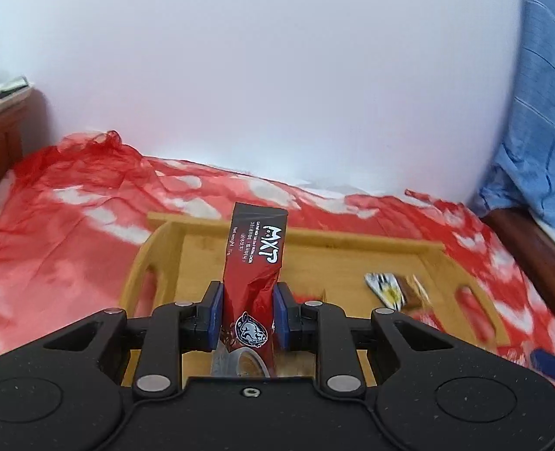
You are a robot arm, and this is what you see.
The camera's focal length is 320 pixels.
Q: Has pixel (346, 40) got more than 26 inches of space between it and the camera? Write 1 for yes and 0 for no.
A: 0
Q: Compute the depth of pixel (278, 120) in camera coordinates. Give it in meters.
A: Approximately 0.547 meters.
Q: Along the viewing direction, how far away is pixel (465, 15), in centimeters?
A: About 43.7 centimeters from the camera.
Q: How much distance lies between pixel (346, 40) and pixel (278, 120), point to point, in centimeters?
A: It comes to 18.7 centimeters.
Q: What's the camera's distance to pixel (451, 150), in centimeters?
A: 60.5 centimeters, roughly.
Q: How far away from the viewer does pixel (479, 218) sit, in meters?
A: Around 0.634 meters.
